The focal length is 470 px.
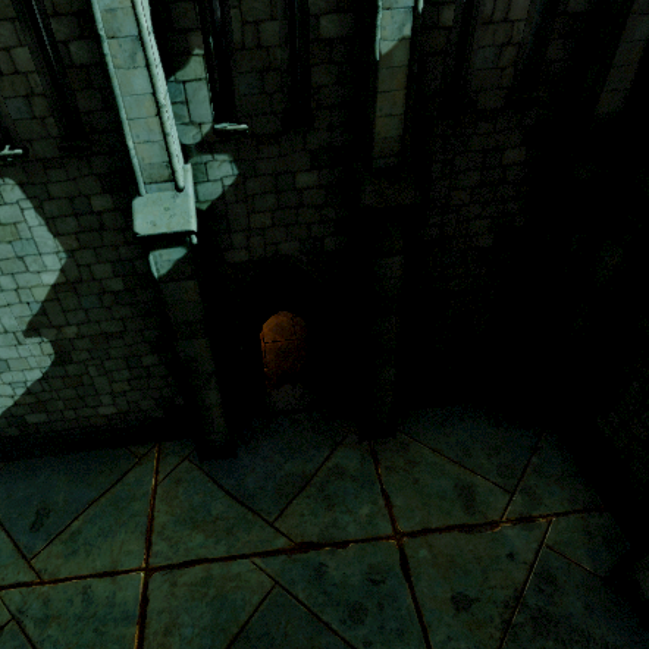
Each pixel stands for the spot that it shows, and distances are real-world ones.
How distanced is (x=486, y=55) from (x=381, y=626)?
27.4 ft

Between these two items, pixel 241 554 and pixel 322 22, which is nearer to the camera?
pixel 322 22

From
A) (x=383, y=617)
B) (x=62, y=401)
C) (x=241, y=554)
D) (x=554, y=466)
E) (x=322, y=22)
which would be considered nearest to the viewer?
(x=322, y=22)

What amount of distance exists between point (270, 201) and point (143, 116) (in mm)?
2298

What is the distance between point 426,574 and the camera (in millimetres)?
8302

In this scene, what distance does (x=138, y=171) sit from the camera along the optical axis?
590 centimetres

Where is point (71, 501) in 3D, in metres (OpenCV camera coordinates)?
(-4.87, 3.32, 8.87)

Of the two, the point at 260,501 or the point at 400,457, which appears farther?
the point at 400,457

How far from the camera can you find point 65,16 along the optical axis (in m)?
4.88

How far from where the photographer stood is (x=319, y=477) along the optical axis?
937 cm

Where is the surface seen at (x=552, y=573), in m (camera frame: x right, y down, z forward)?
(3.48, 3.82, 8.41)

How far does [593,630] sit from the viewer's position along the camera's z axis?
790 cm

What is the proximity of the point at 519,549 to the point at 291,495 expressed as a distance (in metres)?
3.83

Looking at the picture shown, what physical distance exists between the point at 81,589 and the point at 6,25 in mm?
8455

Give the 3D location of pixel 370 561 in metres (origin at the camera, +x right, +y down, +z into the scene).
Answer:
(0.67, 3.82, 8.40)

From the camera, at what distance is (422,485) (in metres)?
9.35

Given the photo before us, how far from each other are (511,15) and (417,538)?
26.5 feet

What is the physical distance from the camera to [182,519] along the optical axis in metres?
8.74

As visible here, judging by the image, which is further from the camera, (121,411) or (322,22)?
(121,411)

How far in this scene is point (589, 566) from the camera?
851 cm

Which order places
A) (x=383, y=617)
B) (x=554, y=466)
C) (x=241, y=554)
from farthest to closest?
(x=554, y=466) → (x=241, y=554) → (x=383, y=617)

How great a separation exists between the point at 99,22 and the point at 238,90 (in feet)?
6.11

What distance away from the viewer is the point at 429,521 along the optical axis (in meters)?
8.88
